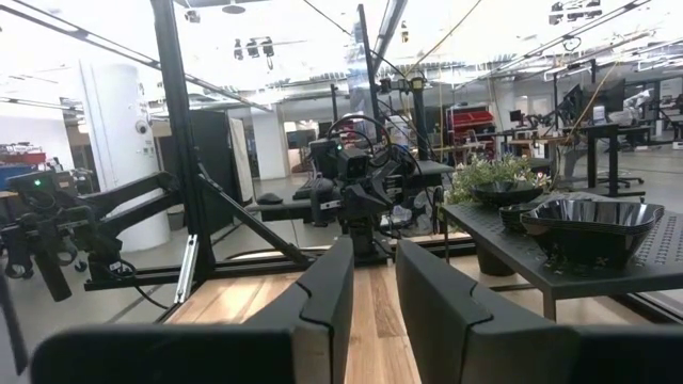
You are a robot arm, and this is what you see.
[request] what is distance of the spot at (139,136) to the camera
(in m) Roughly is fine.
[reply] 3.31 meters or so.
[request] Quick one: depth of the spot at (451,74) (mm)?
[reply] 4223 millimeters, roughly.
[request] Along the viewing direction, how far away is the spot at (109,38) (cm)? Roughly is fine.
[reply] Maybe 336 centimeters.
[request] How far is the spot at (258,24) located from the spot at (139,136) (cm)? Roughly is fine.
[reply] 181 centimeters or so.
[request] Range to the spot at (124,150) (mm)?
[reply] Looks like 3221 millimeters.
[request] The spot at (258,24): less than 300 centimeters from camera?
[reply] no
